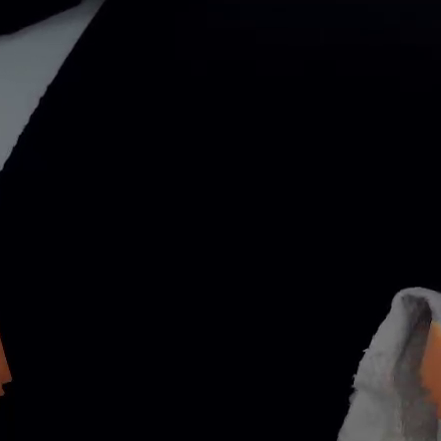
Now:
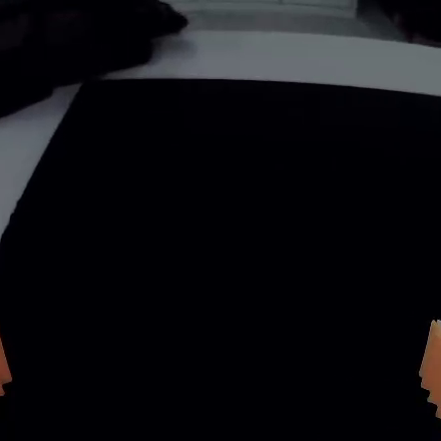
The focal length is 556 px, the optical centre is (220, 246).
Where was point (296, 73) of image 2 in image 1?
out of view
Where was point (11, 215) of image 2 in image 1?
[39, 100]
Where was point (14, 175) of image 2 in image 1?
[43, 70]
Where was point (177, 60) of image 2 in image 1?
out of view
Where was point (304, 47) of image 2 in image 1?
out of view
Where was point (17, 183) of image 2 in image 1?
[46, 76]
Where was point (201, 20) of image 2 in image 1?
out of view
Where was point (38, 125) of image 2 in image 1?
[67, 28]
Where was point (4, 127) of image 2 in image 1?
[32, 33]
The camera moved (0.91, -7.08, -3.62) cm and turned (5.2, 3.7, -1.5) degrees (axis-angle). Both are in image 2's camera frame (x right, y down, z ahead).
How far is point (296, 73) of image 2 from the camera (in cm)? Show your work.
Match in image 1: out of view, so can't triangulate
Depth ≈ 81.4 cm
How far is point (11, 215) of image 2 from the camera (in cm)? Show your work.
Match in image 1: (39, 100)
Lens distortion: too large to triangulate
Depth ≈ 53.1 cm
